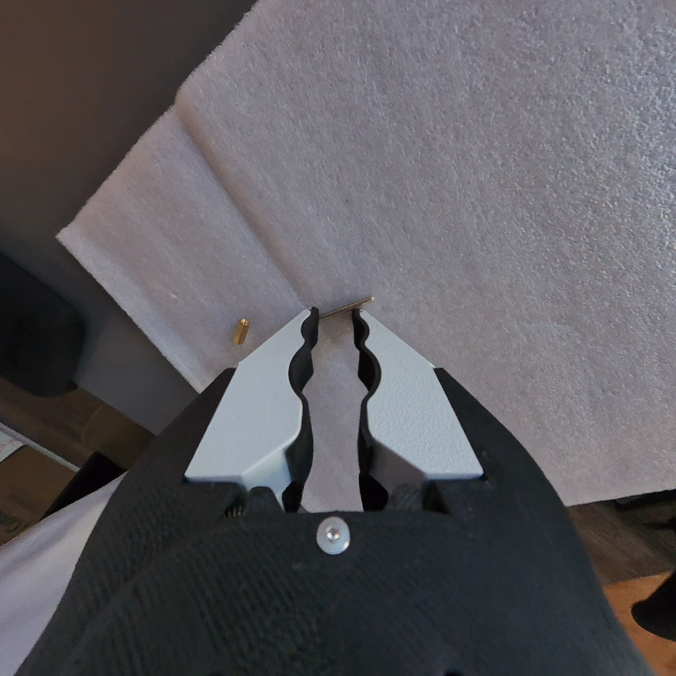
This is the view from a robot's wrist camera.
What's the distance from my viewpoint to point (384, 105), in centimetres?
Approx. 11.2cm.
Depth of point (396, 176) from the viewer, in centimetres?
Approx. 12.1cm.
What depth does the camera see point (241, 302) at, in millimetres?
Approx. 164mm.
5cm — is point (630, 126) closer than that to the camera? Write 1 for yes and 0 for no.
0
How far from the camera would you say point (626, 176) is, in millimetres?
Approx. 107mm.
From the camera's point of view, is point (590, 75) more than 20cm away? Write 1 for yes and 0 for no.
0
